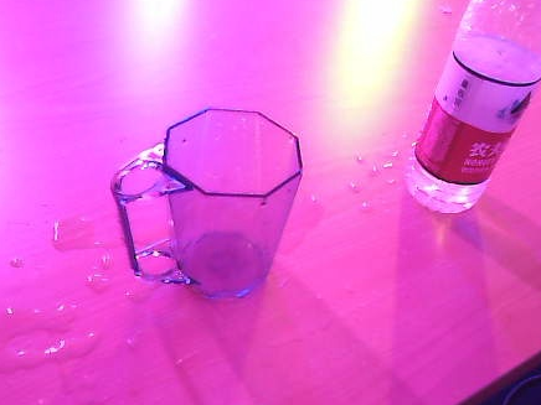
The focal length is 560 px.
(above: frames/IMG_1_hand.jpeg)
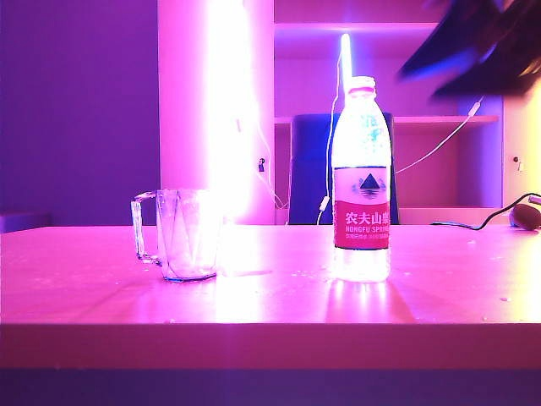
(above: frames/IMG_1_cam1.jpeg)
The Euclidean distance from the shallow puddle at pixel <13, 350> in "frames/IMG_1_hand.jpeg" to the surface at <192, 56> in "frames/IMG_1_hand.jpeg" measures 0.353 metres.
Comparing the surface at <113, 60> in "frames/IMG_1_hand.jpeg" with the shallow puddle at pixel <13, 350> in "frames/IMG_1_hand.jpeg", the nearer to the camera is the shallow puddle at pixel <13, 350> in "frames/IMG_1_hand.jpeg".
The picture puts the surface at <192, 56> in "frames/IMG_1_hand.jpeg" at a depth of 0.586 metres.
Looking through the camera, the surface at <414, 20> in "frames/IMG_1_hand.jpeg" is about 0.718 metres away.
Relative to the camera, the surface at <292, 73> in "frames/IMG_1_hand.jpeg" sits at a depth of 0.587 metres.
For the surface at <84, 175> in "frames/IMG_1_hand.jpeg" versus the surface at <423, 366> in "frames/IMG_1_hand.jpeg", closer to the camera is the surface at <423, 366> in "frames/IMG_1_hand.jpeg".
